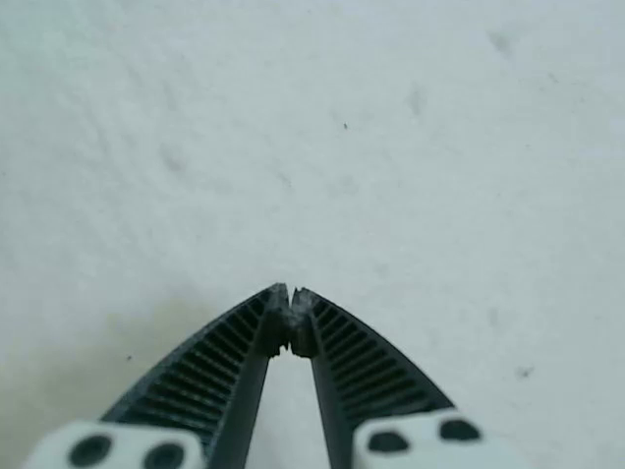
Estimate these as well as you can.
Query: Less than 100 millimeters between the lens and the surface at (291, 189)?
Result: nope
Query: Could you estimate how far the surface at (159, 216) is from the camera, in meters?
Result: around 0.209 meters
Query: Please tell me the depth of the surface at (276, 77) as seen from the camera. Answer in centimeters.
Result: around 23.7 centimeters
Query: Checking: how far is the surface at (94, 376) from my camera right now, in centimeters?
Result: around 19.0 centimeters
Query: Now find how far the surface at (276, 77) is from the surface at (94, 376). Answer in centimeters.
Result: around 16.8 centimeters
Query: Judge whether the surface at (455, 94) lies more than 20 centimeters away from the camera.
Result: yep
